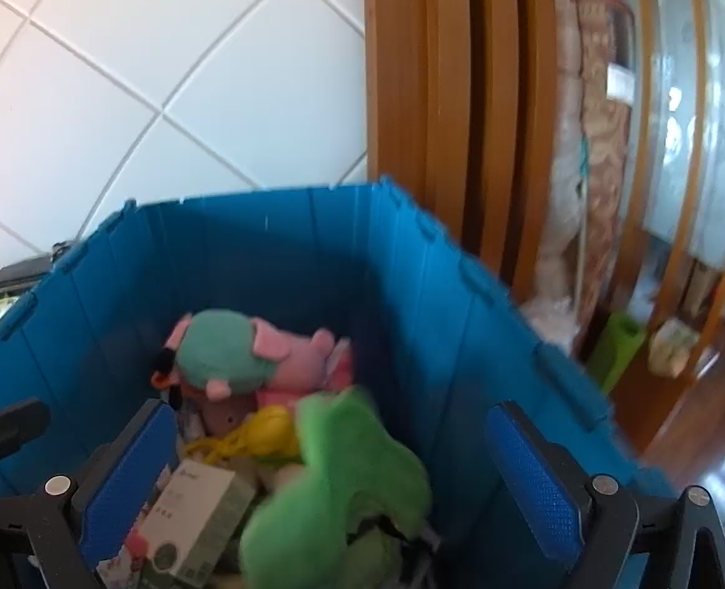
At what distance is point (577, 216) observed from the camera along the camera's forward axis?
921 millimetres

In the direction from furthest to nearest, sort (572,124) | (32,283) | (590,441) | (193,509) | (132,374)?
(572,124) > (32,283) > (132,374) > (193,509) > (590,441)

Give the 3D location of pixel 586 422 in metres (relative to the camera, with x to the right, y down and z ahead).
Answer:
(0.108, 0.060, 0.154)

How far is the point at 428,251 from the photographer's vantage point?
35.6 centimetres

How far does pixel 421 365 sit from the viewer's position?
36.9 centimetres

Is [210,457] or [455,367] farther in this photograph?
[210,457]

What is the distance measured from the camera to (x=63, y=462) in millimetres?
230

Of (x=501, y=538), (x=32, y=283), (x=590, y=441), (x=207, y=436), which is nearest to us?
(x=590, y=441)

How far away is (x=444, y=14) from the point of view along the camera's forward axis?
0.606 meters

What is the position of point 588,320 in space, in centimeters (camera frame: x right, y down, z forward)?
(77.4, 8.9, 114.7)

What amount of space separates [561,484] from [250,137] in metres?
0.807

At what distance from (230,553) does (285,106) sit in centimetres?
77.9

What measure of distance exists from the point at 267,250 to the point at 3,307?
467 millimetres

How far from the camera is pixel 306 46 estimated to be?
679 mm

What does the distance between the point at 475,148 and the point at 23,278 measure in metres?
1.010

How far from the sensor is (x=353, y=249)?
1.928 ft

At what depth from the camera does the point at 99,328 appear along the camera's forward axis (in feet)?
1.126

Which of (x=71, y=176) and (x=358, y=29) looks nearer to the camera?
(x=71, y=176)

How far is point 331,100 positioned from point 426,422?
0.688m

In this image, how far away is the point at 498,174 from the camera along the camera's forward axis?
2.706 ft

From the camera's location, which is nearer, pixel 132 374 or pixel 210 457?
pixel 210 457

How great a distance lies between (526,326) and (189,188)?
731 millimetres

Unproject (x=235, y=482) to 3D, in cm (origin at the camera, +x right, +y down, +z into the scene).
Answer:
(-10.3, 15.8, 28.0)
